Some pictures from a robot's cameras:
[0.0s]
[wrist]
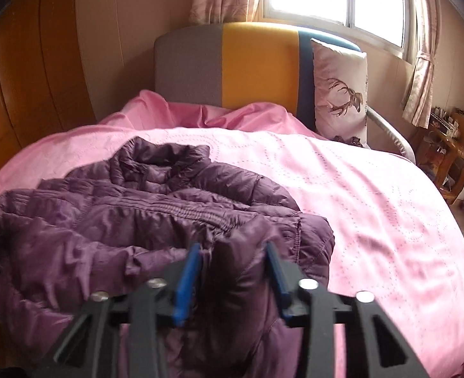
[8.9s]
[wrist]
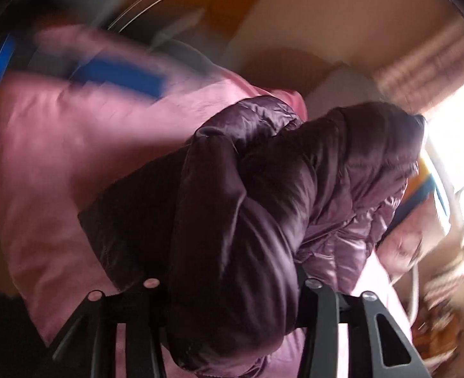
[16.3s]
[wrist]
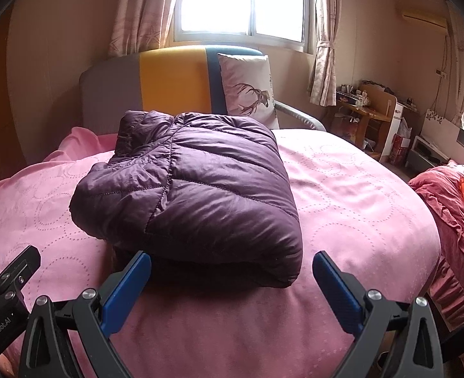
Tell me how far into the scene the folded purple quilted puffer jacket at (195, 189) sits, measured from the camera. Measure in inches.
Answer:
6.5 in
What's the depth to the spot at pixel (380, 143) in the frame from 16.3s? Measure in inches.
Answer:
66.4 in
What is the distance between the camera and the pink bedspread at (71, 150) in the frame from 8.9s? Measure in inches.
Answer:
7.1 in
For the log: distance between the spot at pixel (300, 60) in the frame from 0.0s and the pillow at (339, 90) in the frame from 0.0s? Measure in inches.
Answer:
9.7 in
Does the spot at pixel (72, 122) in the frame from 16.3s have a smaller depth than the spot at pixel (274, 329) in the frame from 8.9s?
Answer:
no
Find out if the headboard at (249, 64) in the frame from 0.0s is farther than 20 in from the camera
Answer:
yes
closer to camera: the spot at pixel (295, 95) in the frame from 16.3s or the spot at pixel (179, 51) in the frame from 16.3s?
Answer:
the spot at pixel (179, 51) in the frame from 16.3s
